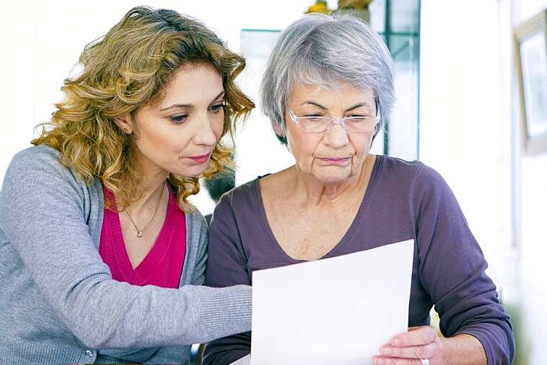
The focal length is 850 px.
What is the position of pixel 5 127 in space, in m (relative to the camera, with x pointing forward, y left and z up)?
(3.47, 1.10, 0.22)

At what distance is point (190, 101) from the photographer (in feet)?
5.15

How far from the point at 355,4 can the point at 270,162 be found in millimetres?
676

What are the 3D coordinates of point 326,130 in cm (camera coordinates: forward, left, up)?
(163, -10, 10)

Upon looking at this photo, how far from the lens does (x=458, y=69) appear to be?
506 centimetres

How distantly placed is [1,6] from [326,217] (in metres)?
2.29

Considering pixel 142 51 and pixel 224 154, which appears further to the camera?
pixel 224 154

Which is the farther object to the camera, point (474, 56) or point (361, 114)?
point (474, 56)

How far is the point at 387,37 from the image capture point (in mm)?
3200

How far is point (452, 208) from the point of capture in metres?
1.67

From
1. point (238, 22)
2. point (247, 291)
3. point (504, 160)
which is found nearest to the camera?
point (247, 291)

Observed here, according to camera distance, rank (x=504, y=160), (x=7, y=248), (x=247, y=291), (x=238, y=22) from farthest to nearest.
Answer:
(x=504, y=160) > (x=238, y=22) > (x=7, y=248) > (x=247, y=291)

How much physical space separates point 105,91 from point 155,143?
14 cm

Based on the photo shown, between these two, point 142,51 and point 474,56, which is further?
point 474,56

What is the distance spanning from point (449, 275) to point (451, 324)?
9cm

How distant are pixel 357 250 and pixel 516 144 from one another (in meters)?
3.20

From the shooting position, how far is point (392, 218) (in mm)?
1688

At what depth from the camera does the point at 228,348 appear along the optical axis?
158cm

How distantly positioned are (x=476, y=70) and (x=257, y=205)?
3.40 metres

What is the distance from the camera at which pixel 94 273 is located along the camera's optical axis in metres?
1.34

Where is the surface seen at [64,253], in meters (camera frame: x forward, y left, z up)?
(1.36, 0.34, -0.11)

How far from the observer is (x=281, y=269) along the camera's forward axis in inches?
46.3

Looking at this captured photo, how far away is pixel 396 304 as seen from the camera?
1199 mm
